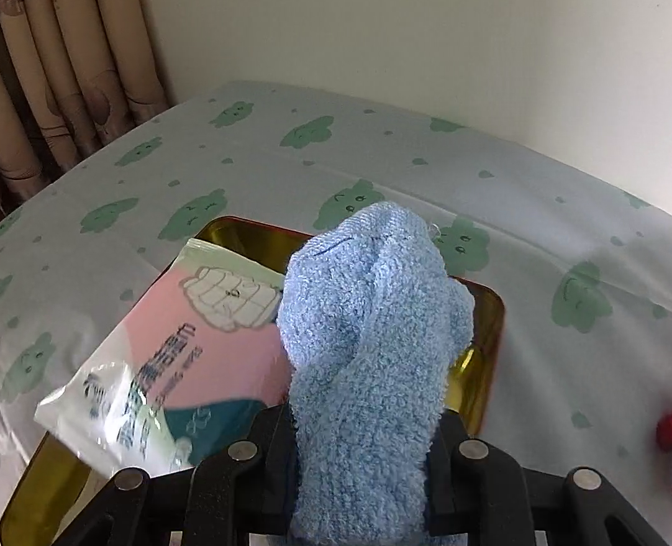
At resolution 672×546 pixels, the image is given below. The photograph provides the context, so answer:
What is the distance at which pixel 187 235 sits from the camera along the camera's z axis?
0.294m

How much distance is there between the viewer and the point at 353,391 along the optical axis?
0.086 metres

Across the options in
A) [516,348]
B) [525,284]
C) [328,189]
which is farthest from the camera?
[328,189]

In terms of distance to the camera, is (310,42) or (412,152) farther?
(310,42)

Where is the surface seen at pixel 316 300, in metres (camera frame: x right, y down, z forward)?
(-0.006, 0.008, 0.113)

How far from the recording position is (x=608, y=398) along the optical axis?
0.177 meters

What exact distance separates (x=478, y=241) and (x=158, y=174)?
1.045 ft

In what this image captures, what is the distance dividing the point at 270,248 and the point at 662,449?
0.273m

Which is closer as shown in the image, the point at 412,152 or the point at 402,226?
the point at 402,226

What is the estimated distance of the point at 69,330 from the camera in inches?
9.15

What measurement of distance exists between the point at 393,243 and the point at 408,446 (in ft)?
0.206

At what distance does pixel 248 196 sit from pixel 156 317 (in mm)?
197

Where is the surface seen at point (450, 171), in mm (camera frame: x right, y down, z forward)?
(101, -90, 322)

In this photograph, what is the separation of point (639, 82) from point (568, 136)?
0.094 metres

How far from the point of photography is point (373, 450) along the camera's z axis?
7.6cm

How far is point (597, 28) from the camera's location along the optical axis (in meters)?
0.214

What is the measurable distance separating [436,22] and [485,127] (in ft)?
0.395

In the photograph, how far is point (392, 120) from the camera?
38.7 cm

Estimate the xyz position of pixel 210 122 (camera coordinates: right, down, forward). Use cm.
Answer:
(-15.9, -18.8, 43.6)

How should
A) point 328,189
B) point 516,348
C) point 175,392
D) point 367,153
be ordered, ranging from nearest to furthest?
point 175,392 → point 516,348 → point 328,189 → point 367,153

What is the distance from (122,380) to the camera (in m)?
0.118

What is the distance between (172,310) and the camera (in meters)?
0.149

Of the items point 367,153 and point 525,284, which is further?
point 367,153
